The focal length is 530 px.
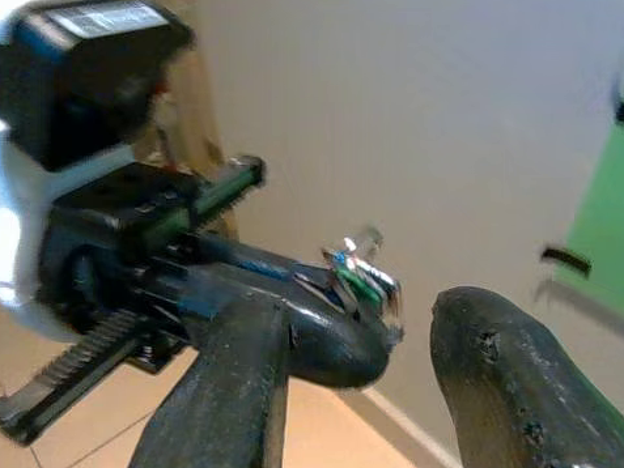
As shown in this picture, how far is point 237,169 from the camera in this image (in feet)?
0.63

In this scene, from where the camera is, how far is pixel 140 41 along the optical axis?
0.14m

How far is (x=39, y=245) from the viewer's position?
151 millimetres

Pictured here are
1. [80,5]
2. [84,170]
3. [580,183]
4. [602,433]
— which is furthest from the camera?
[580,183]

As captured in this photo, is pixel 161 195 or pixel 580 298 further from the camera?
pixel 580 298

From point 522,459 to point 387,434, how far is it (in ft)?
2.79

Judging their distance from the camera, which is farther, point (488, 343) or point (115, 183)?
point (115, 183)

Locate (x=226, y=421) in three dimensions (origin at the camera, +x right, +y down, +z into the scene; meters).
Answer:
(-0.010, 0.022, 0.062)

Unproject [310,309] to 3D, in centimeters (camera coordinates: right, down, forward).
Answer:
(0.0, 1.7, 11.9)

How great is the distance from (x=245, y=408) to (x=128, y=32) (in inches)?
4.07

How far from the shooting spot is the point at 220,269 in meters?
0.14

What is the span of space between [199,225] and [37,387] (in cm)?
6.5

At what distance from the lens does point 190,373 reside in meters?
0.07

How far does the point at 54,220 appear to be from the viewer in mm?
147

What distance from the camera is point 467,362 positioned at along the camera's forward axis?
79 mm

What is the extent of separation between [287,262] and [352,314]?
0.03 meters

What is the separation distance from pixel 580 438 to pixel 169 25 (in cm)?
13.2

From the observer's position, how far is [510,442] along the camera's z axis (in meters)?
0.06

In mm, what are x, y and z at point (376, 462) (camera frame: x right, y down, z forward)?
(105, 375, 855)

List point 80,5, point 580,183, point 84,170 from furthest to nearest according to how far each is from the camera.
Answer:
point 580,183
point 84,170
point 80,5

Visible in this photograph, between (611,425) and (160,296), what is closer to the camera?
(611,425)

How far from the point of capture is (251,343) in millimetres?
77

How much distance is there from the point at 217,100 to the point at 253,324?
32.61 inches
